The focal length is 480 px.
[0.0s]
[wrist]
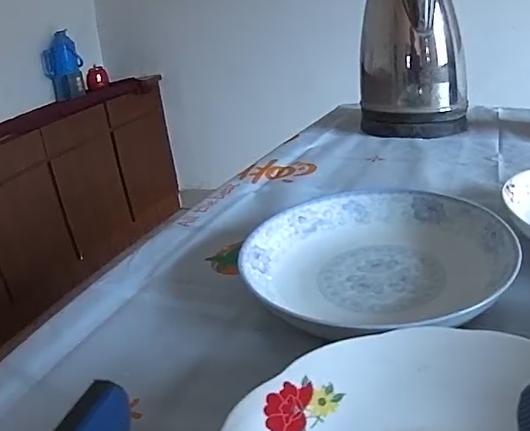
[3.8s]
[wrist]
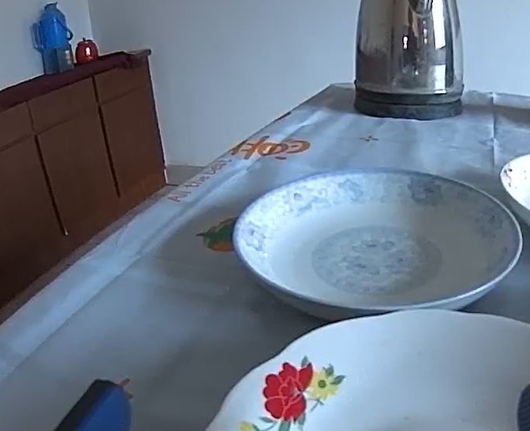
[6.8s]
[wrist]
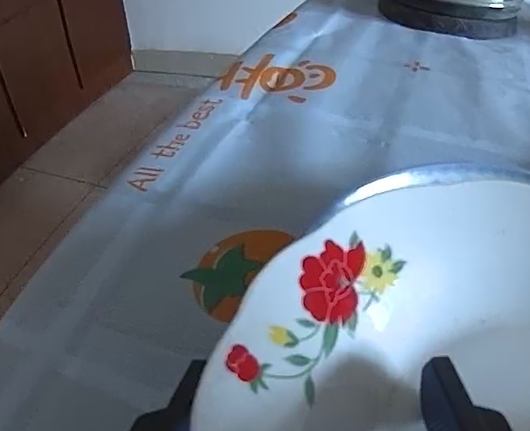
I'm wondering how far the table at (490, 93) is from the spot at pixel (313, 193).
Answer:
7.2 in
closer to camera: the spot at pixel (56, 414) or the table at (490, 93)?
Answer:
the spot at pixel (56, 414)
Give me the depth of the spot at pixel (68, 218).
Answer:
59.9 in
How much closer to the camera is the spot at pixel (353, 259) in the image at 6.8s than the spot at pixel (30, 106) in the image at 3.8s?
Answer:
64.1 in
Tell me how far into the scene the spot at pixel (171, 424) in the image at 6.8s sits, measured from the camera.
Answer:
3.5 in
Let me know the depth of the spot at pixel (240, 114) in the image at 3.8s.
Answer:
89.7 in
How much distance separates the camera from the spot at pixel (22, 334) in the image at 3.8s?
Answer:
10.4 in
